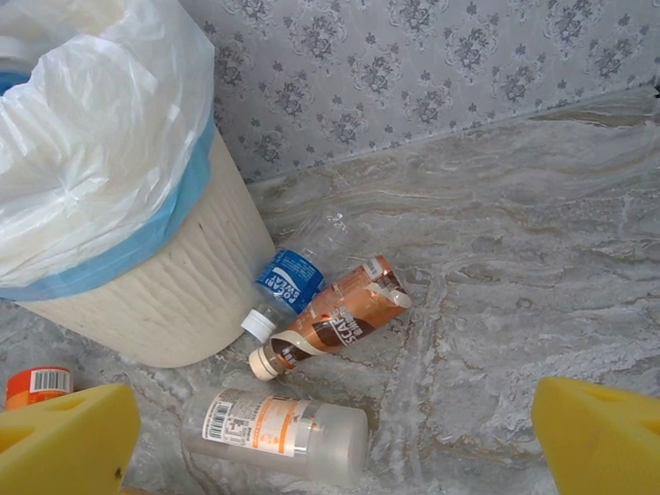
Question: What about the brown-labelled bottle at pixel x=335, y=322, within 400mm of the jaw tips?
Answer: yes

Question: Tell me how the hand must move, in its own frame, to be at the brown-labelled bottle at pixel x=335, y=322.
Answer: right 4mm, down 144mm and forward 231mm

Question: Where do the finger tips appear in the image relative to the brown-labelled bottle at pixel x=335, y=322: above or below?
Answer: below

